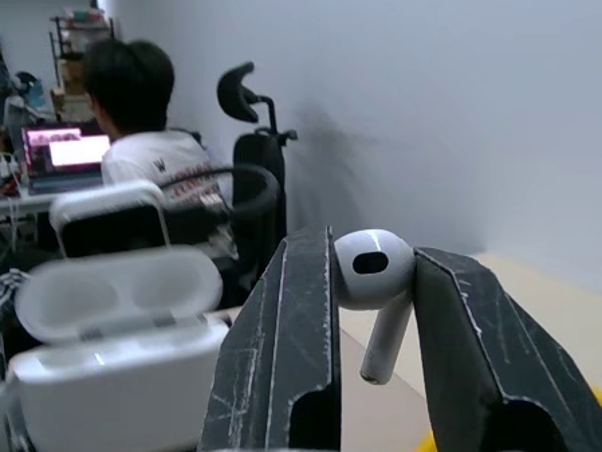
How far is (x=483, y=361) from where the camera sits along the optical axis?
63mm

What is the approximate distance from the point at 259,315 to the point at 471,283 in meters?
0.031

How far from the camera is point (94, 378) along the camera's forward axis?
157mm

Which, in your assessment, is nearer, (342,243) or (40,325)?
(342,243)

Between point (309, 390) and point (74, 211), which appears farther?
point (74, 211)

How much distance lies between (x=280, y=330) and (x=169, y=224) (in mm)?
147

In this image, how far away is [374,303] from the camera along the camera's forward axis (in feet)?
0.323

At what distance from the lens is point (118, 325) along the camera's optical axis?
17.6 centimetres

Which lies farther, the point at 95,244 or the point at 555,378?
the point at 95,244

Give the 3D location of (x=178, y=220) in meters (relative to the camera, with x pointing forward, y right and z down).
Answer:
(0.207, -0.046, -0.002)

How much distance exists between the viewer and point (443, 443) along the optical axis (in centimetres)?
7.4

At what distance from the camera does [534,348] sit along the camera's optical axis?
6.5 centimetres

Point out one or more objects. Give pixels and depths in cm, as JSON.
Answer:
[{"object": "earbud", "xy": [374, 275], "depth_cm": 9.7}]

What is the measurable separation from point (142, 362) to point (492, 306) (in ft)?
0.397

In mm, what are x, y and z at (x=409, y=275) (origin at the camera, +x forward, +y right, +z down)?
(99, 21, 9)

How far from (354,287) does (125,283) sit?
112mm

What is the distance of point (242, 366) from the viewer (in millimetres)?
62

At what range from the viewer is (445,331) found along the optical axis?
0.246 feet
